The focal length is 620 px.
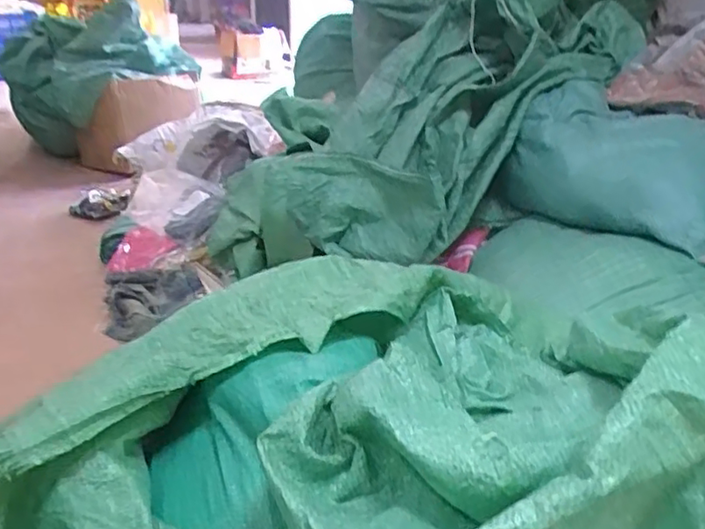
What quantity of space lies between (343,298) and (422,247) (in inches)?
22.07

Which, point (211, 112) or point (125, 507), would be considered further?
point (211, 112)

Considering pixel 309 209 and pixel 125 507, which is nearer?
pixel 125 507

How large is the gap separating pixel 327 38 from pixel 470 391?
1.878 metres

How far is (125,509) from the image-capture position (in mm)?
522

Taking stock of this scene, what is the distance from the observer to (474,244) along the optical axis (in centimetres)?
134.0

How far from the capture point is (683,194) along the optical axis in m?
1.075

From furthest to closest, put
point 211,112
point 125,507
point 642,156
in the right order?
point 211,112
point 642,156
point 125,507

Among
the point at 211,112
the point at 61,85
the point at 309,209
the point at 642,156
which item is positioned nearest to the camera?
the point at 642,156

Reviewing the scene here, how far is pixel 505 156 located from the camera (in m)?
1.286

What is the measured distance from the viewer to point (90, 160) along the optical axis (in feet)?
8.774

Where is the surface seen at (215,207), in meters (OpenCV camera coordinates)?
(-0.364, -0.153, 1.678)

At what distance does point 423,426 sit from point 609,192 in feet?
2.822

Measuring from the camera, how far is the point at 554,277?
1.055 metres

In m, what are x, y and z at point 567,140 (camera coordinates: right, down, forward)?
(0.425, -0.245, 1.222)

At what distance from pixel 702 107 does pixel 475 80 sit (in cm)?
46.5

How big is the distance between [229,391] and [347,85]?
1823mm

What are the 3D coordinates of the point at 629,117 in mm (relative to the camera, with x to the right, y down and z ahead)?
(576, -305, 1282)

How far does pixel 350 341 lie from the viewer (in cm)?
62.1

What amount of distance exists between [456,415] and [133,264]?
1426 millimetres

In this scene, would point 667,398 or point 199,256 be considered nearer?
point 667,398

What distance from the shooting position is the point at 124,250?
173.7 centimetres

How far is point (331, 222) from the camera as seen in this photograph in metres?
1.295
